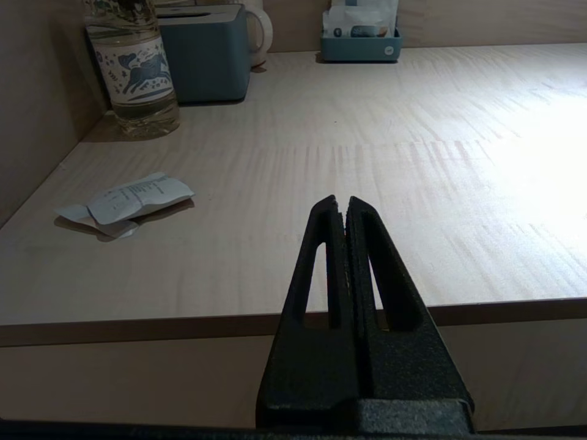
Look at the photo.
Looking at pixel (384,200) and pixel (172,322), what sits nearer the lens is pixel (172,322).
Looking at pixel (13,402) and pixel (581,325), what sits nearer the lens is pixel (581,325).
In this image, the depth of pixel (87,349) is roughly 0.25 m.
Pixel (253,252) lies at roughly 0.28 m from the camera.
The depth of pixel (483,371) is 0.27 m.
